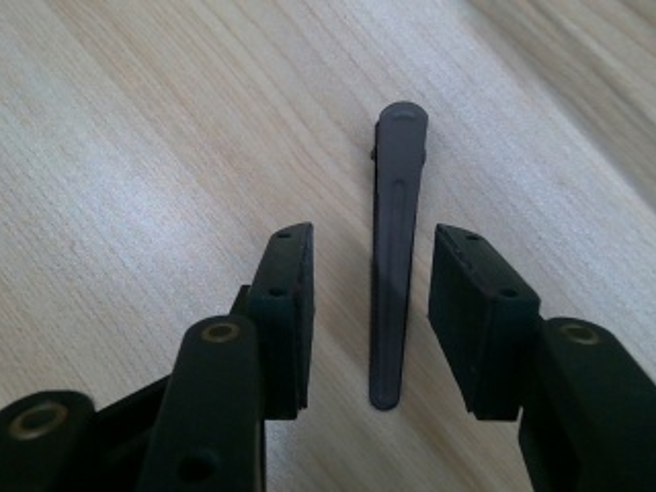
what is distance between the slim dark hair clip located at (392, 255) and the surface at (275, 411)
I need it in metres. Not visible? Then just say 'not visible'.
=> About 0.055 m.
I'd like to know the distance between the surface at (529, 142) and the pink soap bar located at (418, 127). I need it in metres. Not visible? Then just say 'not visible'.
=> not visible
